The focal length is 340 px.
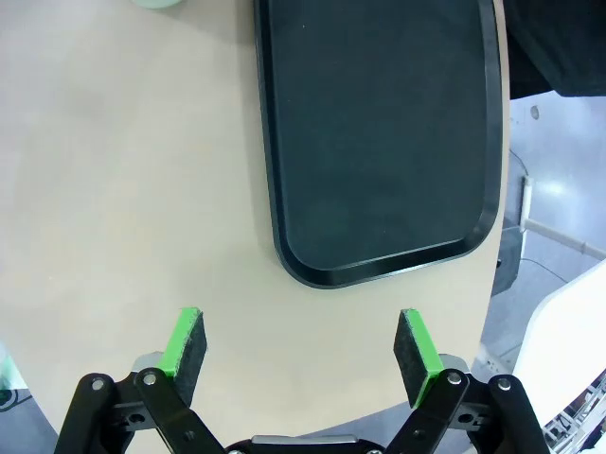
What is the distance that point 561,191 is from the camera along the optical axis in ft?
5.282

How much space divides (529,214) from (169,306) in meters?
1.853

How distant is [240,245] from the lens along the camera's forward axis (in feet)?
0.978

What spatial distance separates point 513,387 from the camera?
85mm

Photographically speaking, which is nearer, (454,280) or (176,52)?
(176,52)

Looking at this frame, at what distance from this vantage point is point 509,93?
1.109 feet

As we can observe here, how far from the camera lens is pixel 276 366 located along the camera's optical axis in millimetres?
351

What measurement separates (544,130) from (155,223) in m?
1.917

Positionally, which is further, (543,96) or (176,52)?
(543,96)

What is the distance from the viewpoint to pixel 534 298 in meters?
1.793

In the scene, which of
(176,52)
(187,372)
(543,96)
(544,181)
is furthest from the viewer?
(544,181)

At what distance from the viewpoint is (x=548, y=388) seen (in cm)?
65.6

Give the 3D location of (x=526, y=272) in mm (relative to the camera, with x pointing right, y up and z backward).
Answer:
(1296, -221, -1681)

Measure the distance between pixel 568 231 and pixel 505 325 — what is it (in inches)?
29.78

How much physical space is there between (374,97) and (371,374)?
0.319 m

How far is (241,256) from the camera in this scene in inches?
11.89

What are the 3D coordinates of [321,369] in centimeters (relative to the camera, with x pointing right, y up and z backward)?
(2.0, -15.4, -37.0)

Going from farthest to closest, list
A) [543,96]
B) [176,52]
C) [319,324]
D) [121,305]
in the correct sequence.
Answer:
[543,96]
[319,324]
[121,305]
[176,52]

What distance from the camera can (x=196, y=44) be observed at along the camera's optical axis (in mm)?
234

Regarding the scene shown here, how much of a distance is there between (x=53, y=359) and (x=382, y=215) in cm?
37.7

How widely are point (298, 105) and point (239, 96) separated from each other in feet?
0.164

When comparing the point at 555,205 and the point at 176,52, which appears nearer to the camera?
the point at 176,52

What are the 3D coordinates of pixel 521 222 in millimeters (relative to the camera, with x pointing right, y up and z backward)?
(1124, 63, -1517)
